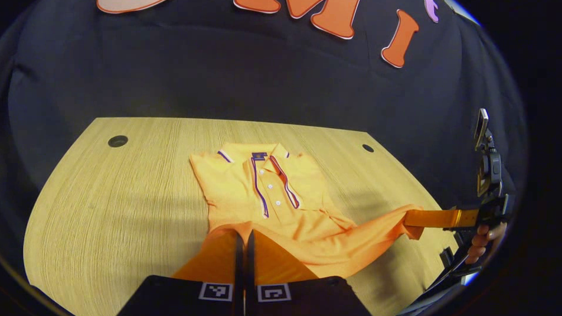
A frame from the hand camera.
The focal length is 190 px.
<question>Going by depth from the camera, is point (209, 72) the nearer one relative to the pale wooden table at pixel (114, 214)? Return a boolean.</question>
<answer>false</answer>
<question>Report the depth value at point (131, 273).</question>
<answer>15.0 cm</answer>
<question>Which is farther away in this picture, point (159, 265) or point (226, 147)?</question>
<answer>point (226, 147)</answer>
